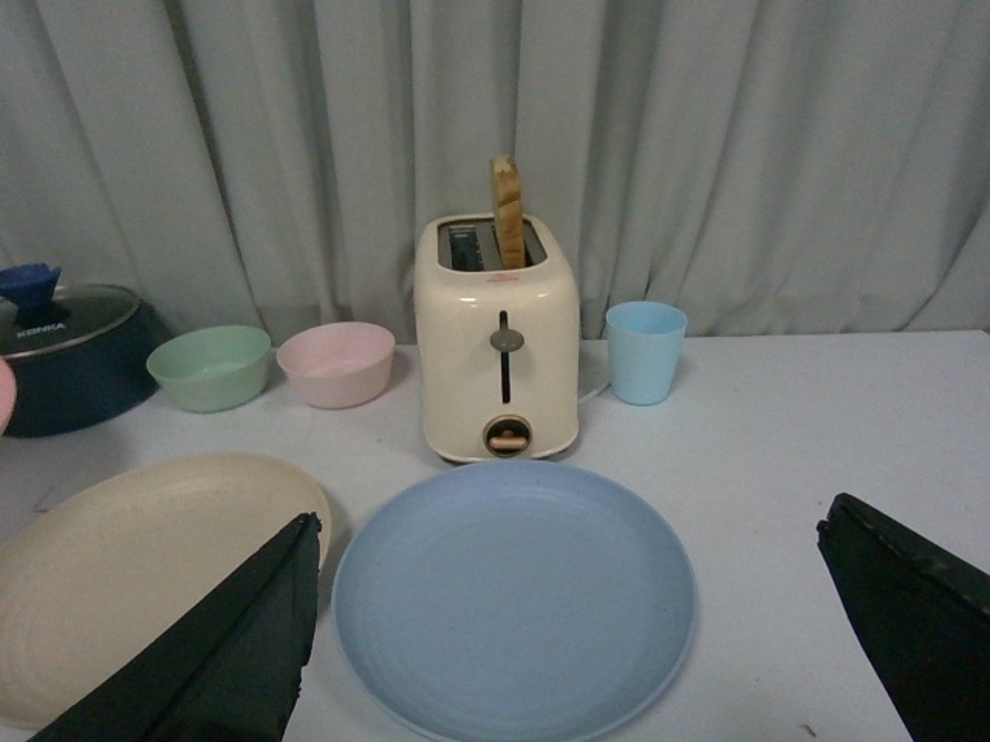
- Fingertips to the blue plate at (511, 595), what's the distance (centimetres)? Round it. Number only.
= 32
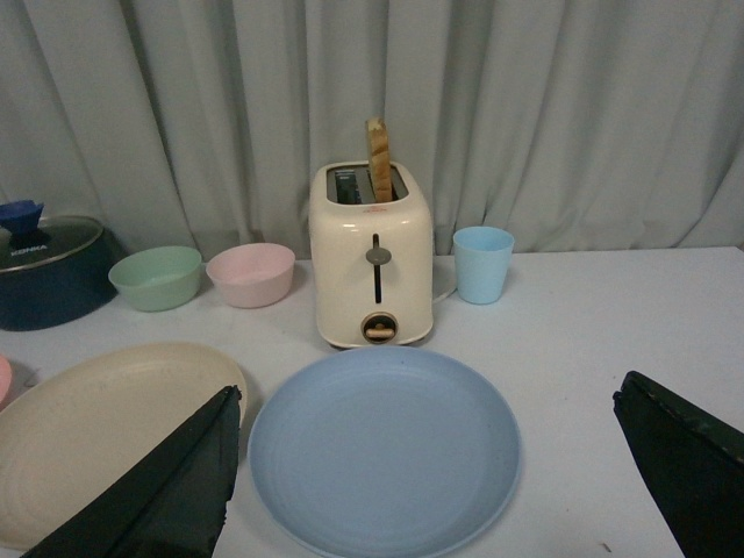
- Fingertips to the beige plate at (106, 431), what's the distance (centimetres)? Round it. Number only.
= 43
